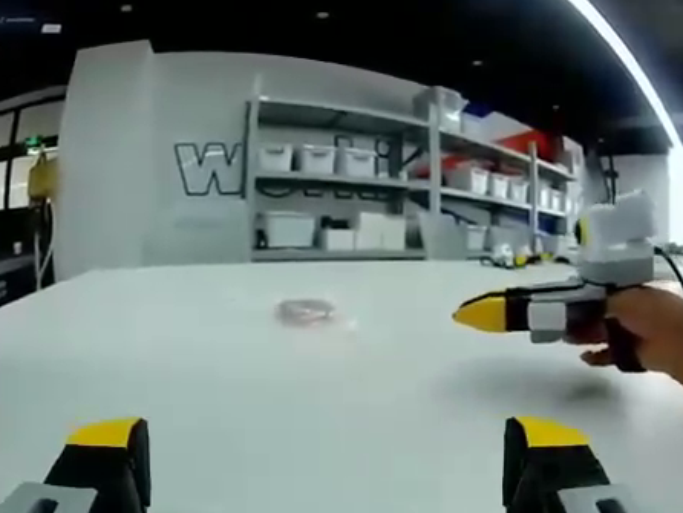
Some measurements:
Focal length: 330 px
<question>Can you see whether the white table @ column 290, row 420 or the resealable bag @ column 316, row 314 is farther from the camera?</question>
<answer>the resealable bag</answer>
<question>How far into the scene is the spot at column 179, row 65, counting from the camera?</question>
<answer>230.1 centimetres</answer>
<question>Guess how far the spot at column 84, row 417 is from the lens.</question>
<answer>14.9 centimetres</answer>
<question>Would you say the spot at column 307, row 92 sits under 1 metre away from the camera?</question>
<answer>nope</answer>
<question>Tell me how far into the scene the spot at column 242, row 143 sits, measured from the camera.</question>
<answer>265.7 centimetres</answer>
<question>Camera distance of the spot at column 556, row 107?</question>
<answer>354.1 centimetres</answer>
